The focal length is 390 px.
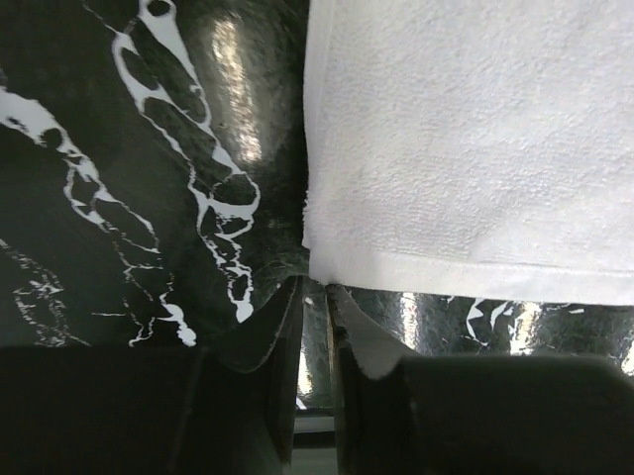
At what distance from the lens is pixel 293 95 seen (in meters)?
0.126

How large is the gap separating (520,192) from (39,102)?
0.170 metres

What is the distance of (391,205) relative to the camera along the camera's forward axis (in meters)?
0.142

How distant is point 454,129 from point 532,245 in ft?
0.199

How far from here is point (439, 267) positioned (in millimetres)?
159

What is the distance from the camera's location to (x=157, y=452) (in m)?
0.030

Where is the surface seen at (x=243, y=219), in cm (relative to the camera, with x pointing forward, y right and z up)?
(15.2, -3.0, 0.9)

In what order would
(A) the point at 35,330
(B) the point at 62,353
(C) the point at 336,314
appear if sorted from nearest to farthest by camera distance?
(B) the point at 62,353, (C) the point at 336,314, (A) the point at 35,330

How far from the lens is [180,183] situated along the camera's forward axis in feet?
0.473

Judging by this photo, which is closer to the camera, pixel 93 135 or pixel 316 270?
pixel 93 135

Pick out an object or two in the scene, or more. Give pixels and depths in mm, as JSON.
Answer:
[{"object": "white towel", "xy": [465, 148], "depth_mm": 131}]

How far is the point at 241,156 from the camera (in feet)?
0.452

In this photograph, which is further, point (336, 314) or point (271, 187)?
point (271, 187)

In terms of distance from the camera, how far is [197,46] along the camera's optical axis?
0.118m

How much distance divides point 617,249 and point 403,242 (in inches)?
3.36

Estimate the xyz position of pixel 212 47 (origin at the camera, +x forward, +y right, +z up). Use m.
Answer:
(0.118, -0.033, 0.060)

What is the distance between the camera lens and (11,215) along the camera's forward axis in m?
0.154

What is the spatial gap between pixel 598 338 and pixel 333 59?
6.97 inches
